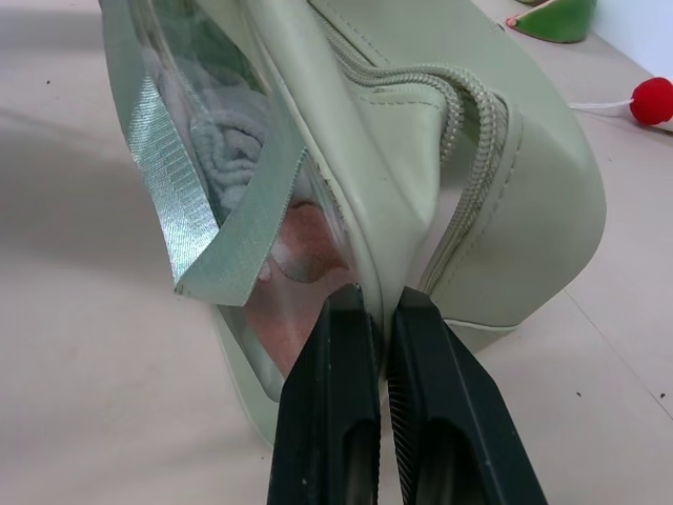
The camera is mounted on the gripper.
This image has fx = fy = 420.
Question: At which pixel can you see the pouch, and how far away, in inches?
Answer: [506, 199], 4.1 inches

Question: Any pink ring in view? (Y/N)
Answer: N

